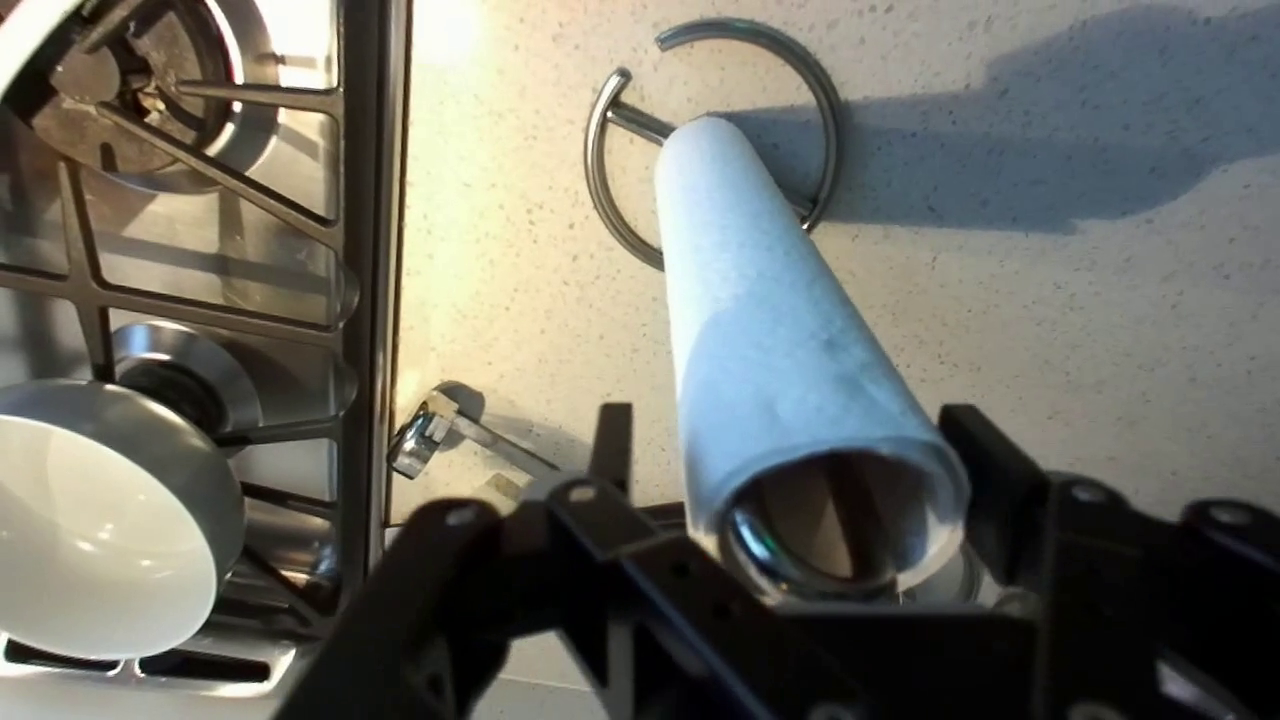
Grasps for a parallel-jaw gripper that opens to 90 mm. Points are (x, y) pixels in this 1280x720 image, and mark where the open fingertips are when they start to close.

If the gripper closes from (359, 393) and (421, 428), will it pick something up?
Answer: No

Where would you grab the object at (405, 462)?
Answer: [[398, 403], [459, 438]]

